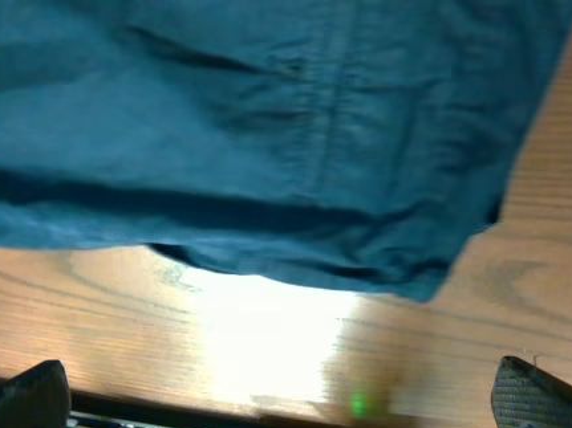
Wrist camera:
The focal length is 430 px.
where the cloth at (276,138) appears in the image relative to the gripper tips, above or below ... above
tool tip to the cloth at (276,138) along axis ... 192 mm
